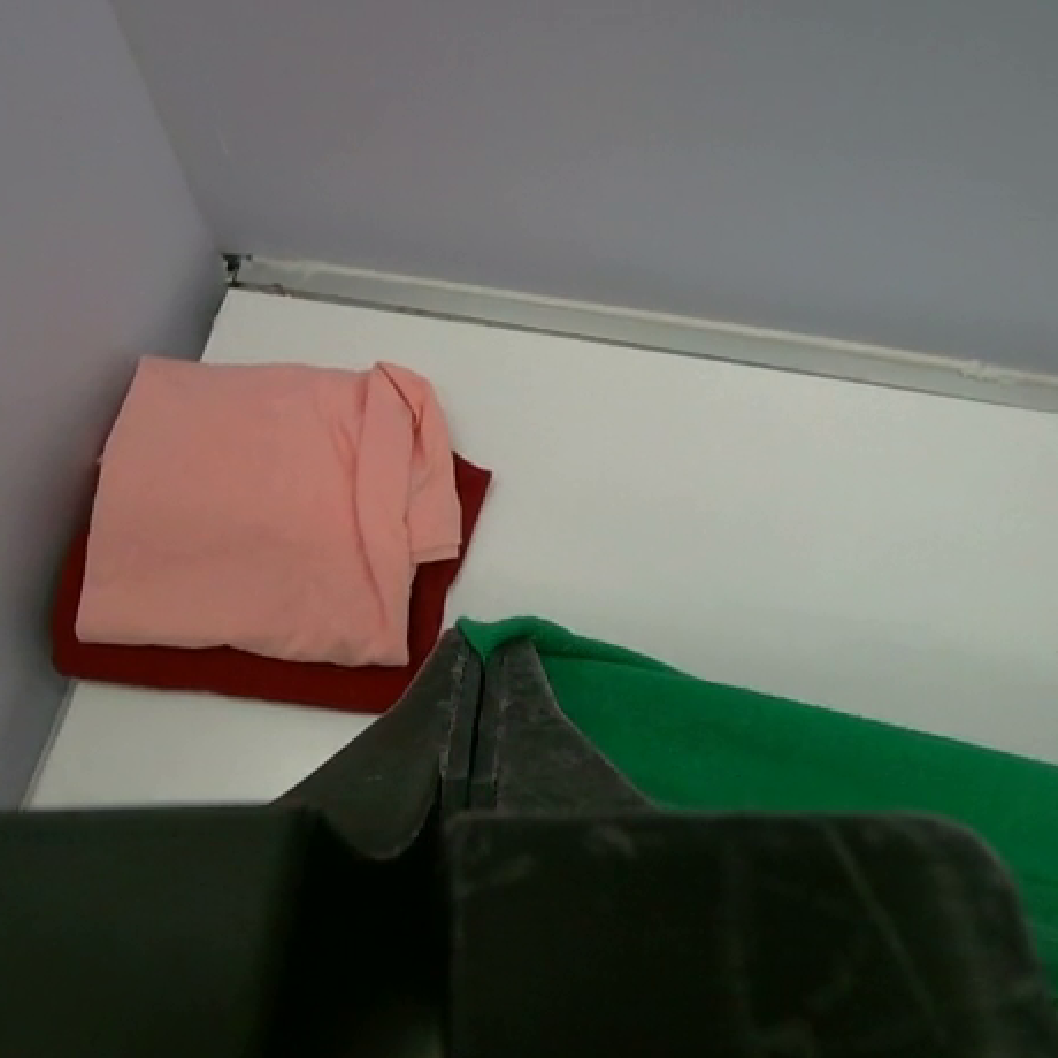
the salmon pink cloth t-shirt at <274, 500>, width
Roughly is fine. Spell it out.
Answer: Twenty-three centimetres
